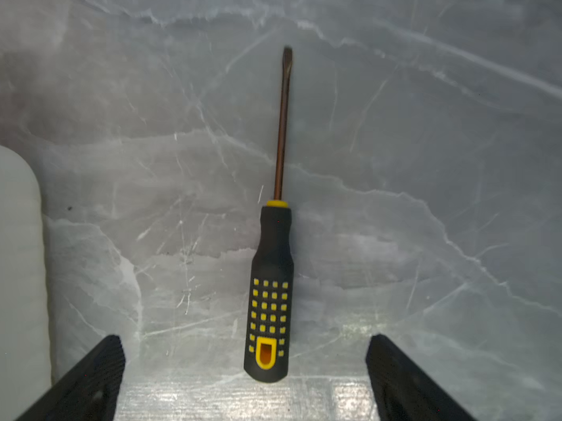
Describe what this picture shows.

A flat-head screwdriver with a black and yellow handle lies on a grey marble-patterned surface, with two dark gripper fingers at the bottom and part of a white object at the left edge.

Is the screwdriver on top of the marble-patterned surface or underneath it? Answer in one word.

On

How big is the depth gap between the surface at (520, 254) and the screwdriver at (269, 292)? (in mm) Answer in a sentence.

My estimate is 23 millimeters.

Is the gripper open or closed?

The gripper is open.

